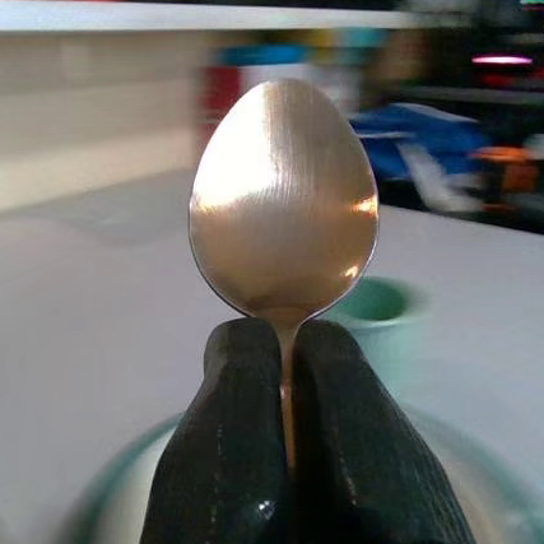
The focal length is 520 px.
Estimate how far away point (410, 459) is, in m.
0.065
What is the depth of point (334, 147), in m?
0.122
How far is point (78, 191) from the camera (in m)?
0.927
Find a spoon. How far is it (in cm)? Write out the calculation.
Position in the image: (286, 200)
Endpoints: (189, 233), (346, 292)
Span in the image = sqrt((346 - 189)^2 + (292 - 233)^2) = 168 px
Actual span ≈ 3.9 cm
Distance = focal length * actual span / span in the image = 520 * 3.9 / 168 = 12.1 cm
